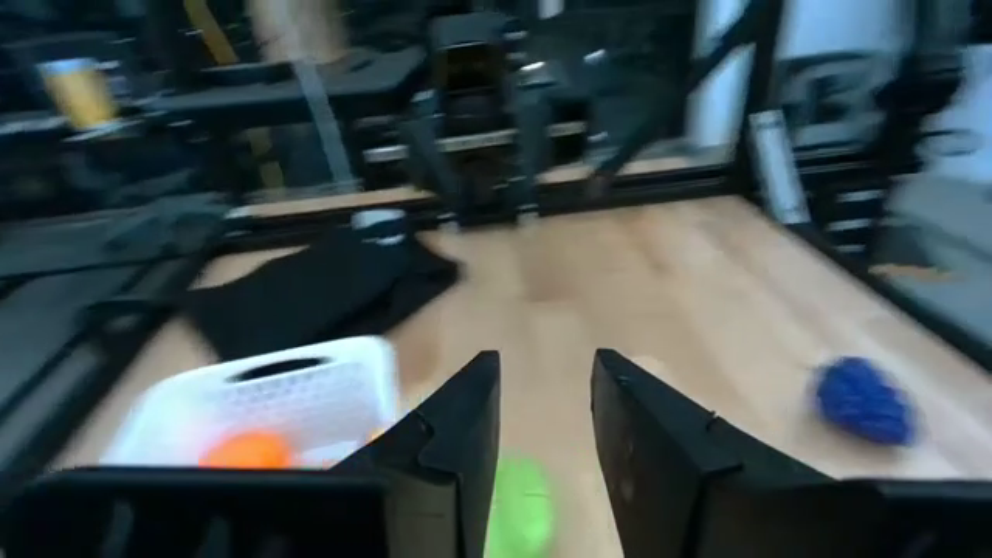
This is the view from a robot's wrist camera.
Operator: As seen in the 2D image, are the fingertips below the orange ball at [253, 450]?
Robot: No
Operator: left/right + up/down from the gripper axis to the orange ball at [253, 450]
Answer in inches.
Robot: Left by 6.7 inches / down by 6.1 inches
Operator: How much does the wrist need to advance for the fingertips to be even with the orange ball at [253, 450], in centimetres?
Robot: 17.0 centimetres
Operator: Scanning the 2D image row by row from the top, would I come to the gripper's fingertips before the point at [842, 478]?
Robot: Yes
